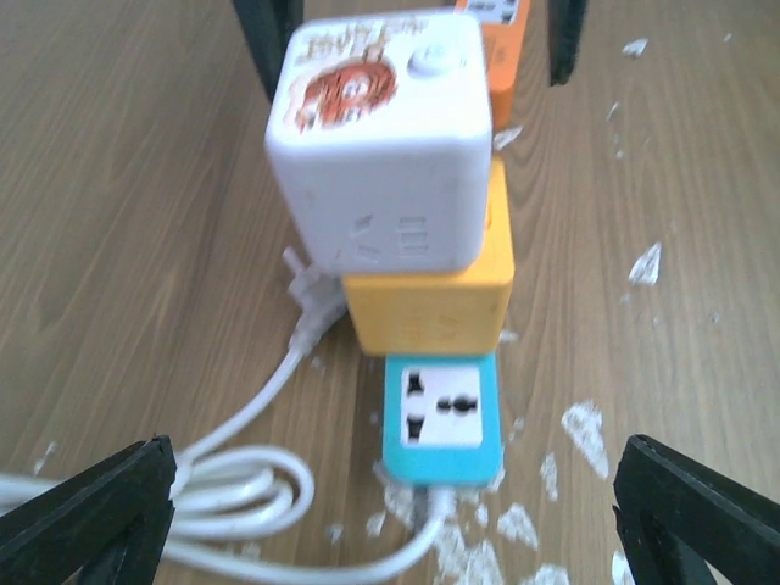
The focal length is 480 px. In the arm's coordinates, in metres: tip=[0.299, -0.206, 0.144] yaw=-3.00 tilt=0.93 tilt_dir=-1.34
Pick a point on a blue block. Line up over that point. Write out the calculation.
Blue block: at (443, 433)
Where the gripper would land: (427, 510)
Offset right in the picture ≈ 0.009 m
Offset up in the picture ≈ 0.028 m
Picture right, in the arm's axes = (cos(yaw), sin(yaw)) = (cos(-3.00), sin(-3.00)) = (-0.990, -0.141)
Picture up, in the arm's axes = (-sin(yaw), cos(yaw)) = (0.141, -0.990)
Move = offset right × picture right + offset up × picture up = 0.009 × (-0.990, -0.141) + 0.028 × (0.141, -0.990) = (-0.005, -0.029) m
Goal = tip + move = (0.299, -0.206) + (-0.005, -0.029) = (0.294, -0.235) m
Distance to move = √((-0.005)² + (-0.029)²) = 0.029 m
Lined up before moving (within 0.02 m)? 0.029 ≥ 0.02, so no
